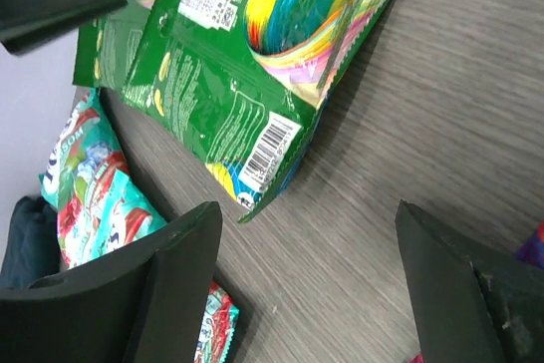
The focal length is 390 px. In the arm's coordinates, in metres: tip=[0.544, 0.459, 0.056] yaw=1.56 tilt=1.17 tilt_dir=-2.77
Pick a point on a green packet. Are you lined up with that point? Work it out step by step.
Green packet: pixel (260, 21)
Going straight down, the gripper lands at: (355, 211)
Error right in the image ≈ -0.027 m
Error up in the image ≈ 0.086 m
Image right, in the arm's axes = (cos(yaw), sin(yaw)) = (cos(1.56), sin(1.56)) = (0.011, 1.000)
Image up, in the arm's axes = (-sin(yaw), cos(yaw)) = (-1.000, 0.011)
Move = error right × image right + error up × image up = -0.027 × (0.011, 1.000) + 0.086 × (-1.000, 0.011) = (-0.086, -0.026) m
Target = tip + move = (0.544, 0.459) + (-0.086, -0.026) = (0.458, 0.433) m
Distance to move = √((-0.086)² + (-0.026)²) = 0.090 m
Lined up (within 0.02 m)? 0.090 ≥ 0.02, so no
